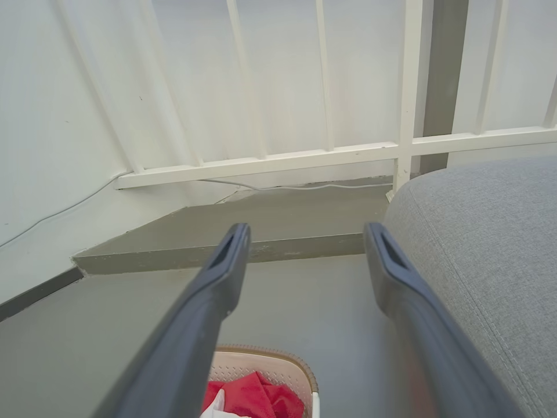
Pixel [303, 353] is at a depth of 56.5 centimeters.
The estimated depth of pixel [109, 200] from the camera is 88.9 centimeters.
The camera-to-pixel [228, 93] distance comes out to 92.0 centimeters.
